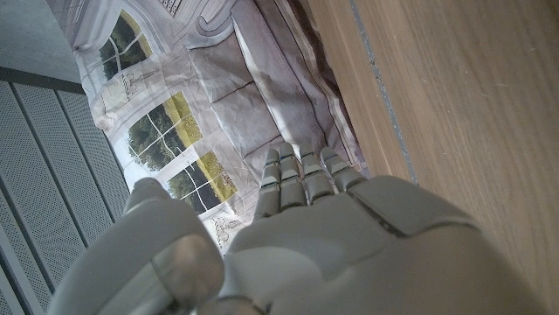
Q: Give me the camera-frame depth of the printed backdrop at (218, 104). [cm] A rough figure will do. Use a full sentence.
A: The camera sees the printed backdrop at (218, 104) at a depth of 59 centimeters.
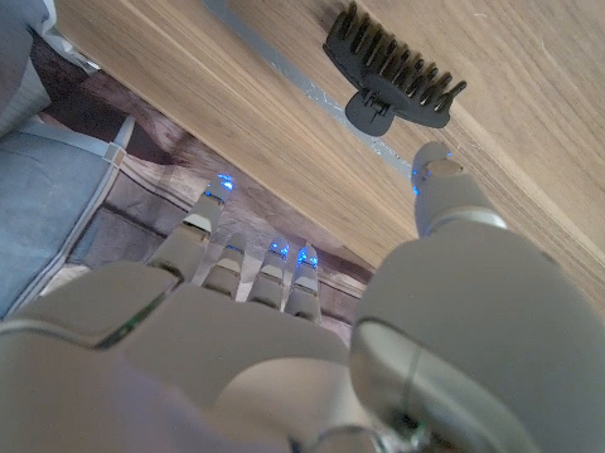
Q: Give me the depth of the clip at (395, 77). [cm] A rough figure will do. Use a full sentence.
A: The camera sees the clip at (395, 77) at a depth of 22 centimeters.
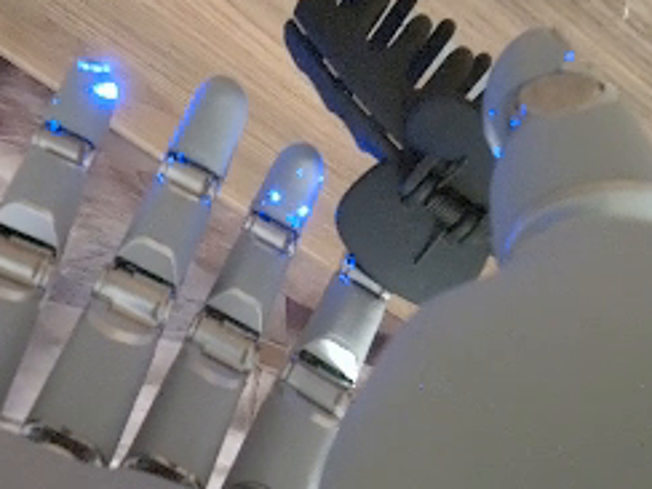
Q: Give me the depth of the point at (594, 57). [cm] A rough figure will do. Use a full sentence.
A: The camera sees the point at (594, 57) at a depth of 26 centimeters.
